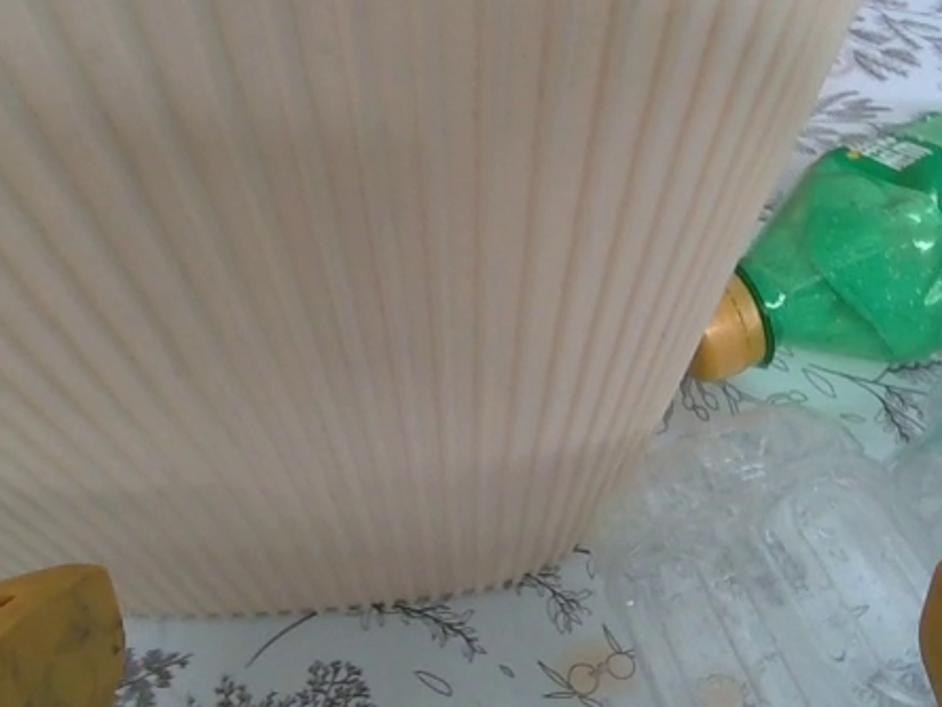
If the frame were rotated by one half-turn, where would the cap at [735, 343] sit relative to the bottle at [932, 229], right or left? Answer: right
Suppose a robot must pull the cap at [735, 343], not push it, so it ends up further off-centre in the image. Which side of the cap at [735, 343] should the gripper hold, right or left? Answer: right
